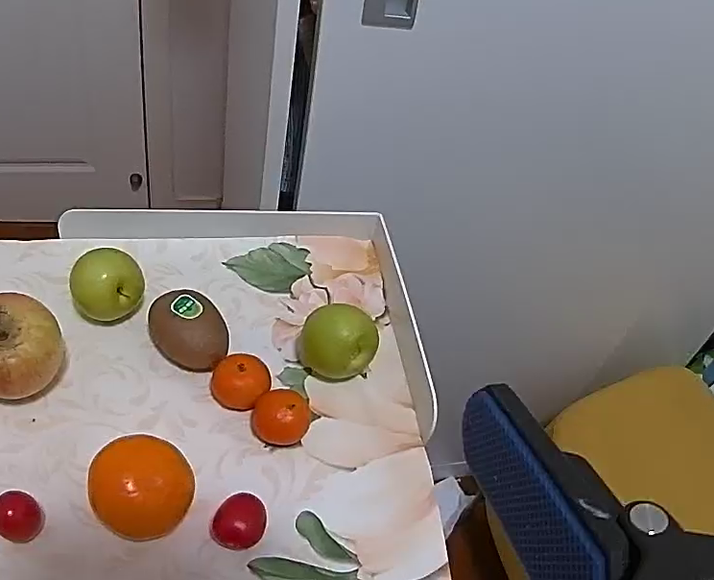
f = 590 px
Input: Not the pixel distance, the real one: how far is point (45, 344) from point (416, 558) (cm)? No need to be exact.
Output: about 26 centimetres
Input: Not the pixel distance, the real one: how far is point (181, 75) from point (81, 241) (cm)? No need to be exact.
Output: about 90 centimetres
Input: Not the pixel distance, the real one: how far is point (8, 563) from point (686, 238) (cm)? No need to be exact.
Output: about 85 centimetres
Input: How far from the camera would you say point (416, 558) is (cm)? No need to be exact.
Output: about 33 centimetres
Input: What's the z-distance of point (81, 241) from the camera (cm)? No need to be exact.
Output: about 44 centimetres
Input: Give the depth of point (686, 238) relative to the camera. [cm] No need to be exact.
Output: about 75 centimetres
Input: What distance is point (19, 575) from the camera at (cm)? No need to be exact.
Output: about 27 centimetres
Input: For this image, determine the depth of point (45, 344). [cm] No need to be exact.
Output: about 33 centimetres
